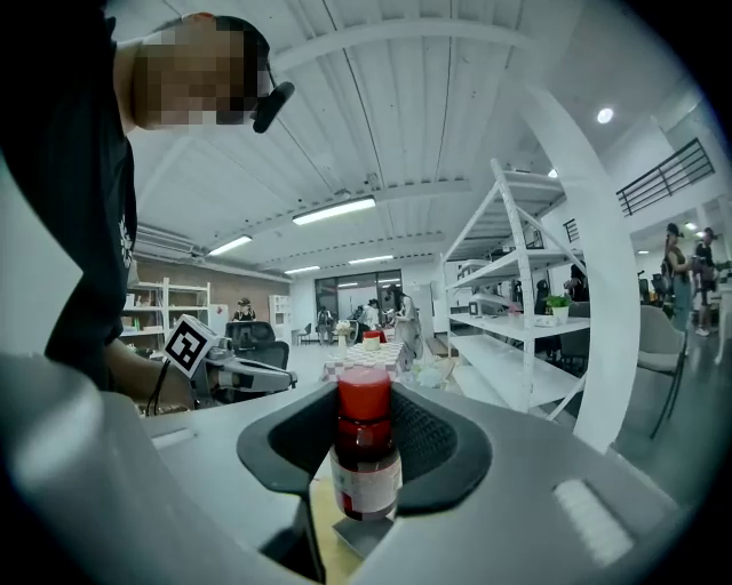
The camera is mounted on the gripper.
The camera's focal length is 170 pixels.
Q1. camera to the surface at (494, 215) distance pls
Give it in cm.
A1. 109

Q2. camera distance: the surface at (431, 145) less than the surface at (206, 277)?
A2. yes

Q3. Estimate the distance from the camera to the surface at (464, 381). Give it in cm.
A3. 194

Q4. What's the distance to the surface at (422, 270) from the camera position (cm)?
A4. 510

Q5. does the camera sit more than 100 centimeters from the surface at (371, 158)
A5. yes

